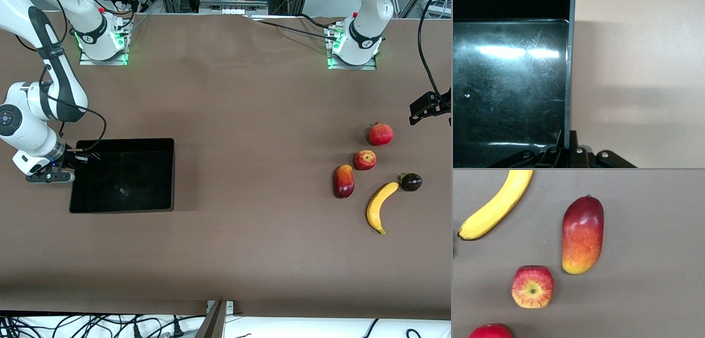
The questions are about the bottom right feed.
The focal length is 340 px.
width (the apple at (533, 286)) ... 61 millimetres
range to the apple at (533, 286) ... 502 millimetres
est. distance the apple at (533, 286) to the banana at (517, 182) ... 158 millimetres
